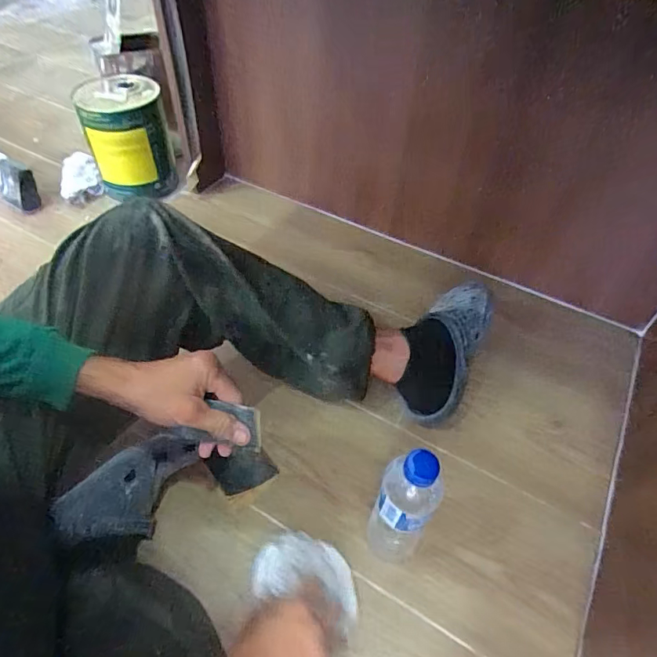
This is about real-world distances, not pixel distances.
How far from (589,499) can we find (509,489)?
0.10m

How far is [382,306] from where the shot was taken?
82.6 cm

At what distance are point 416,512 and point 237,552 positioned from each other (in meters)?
0.25

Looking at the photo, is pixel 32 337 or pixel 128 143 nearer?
pixel 32 337

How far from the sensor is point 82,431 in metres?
0.52

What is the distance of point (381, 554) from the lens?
0.56 meters

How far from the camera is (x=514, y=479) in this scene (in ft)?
2.06

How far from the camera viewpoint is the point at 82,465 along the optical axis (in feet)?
1.69

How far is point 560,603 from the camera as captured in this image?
0.53 metres

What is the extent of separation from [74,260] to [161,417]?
0.23 meters

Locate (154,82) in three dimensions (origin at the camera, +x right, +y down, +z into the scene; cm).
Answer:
(-33.1, -46.9, 89.4)

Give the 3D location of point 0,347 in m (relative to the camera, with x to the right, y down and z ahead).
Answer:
(-0.275, 0.016, 0.393)

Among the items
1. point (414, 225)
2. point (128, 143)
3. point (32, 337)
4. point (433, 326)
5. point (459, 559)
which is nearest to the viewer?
point (32, 337)

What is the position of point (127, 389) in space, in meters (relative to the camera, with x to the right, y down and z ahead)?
(-0.175, 0.053, 0.409)

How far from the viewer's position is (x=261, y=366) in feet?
2.05

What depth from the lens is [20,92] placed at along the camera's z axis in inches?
51.38

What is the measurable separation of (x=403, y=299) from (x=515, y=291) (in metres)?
0.21

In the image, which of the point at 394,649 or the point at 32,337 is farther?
the point at 394,649

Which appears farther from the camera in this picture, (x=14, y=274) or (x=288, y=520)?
(x=14, y=274)

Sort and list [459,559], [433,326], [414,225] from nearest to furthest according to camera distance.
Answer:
[459,559], [433,326], [414,225]

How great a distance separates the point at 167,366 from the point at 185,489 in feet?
0.84

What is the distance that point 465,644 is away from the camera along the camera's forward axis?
0.51 metres

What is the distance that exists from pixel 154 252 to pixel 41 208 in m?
0.62
